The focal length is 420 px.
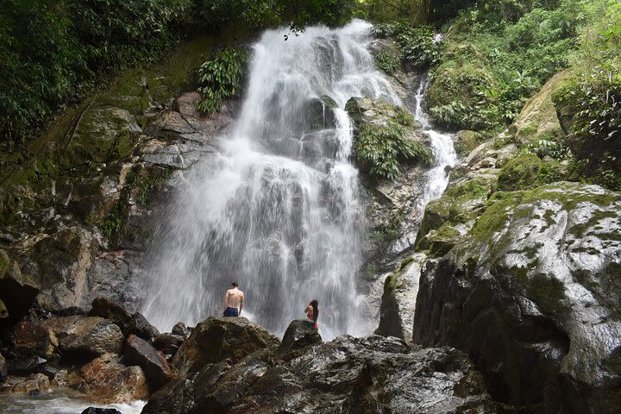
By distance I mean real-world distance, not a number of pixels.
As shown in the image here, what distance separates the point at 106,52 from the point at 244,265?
28.6ft

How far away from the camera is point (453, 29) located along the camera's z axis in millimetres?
21734

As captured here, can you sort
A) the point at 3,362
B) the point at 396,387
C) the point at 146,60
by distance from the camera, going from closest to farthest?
the point at 396,387 → the point at 3,362 → the point at 146,60

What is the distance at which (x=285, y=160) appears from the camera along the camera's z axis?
48.5 feet

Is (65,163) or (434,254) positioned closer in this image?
(434,254)

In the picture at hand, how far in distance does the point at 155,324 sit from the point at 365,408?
880 cm

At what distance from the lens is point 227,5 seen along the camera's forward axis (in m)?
16.2

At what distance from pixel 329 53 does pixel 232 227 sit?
11281 mm

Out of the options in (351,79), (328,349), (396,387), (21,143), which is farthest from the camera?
(351,79)

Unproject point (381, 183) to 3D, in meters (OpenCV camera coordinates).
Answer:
(2.38, -0.79, 14.19)

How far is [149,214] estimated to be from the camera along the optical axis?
1250cm

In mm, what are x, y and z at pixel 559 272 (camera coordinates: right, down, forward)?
(2098, 556, 3570)

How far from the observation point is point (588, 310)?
3.20 m

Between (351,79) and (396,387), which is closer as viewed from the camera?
(396,387)

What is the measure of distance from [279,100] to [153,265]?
8.60m

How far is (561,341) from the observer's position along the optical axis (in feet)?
10.7

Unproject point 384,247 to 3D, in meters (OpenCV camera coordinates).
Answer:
(2.26, 1.26, 13.01)

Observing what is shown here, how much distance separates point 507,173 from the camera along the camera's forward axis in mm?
8398

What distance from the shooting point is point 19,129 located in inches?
476

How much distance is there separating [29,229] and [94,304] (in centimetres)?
389

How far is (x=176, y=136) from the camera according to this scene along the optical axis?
14.2 metres

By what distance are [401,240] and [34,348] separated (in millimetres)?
9584

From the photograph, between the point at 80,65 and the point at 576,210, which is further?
the point at 80,65
